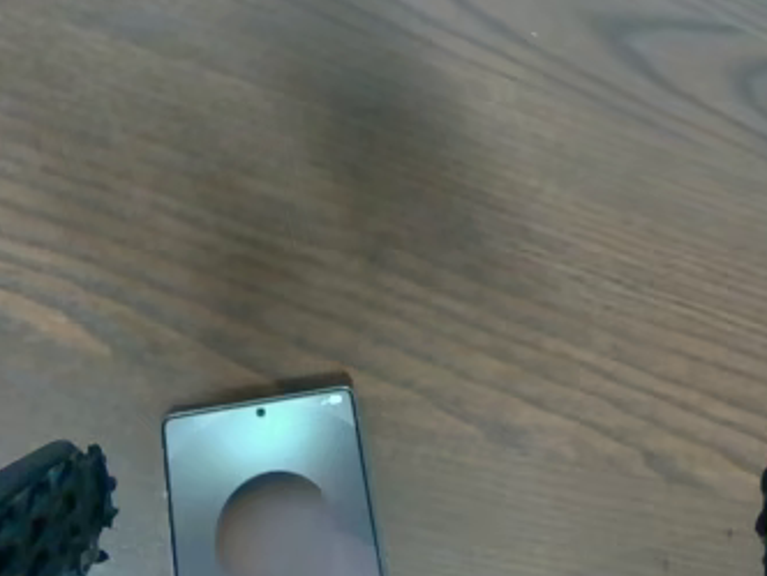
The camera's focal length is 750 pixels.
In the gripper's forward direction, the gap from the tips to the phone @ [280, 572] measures 12.5 centimetres.
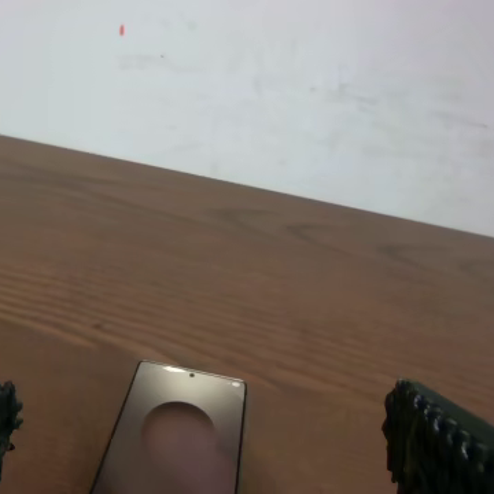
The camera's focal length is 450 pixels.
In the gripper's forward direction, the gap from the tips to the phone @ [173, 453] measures 10.9 centimetres.
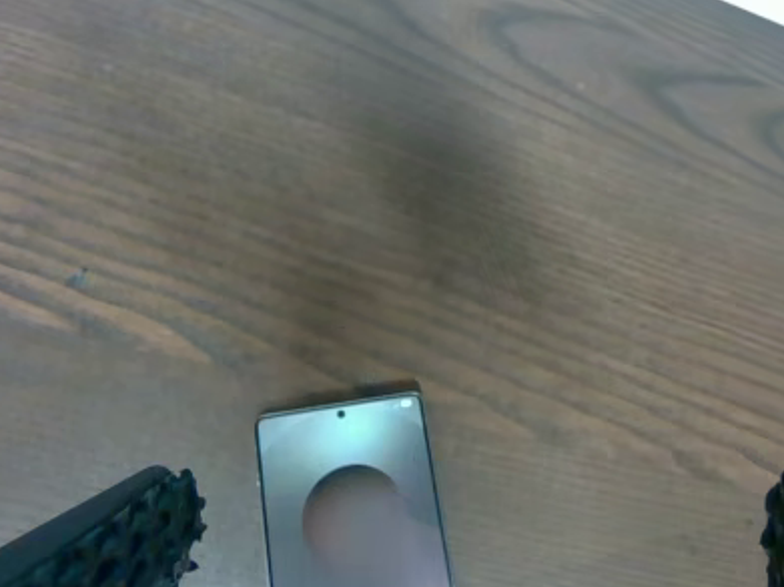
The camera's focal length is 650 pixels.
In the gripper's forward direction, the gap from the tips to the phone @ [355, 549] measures 13.0 centimetres.
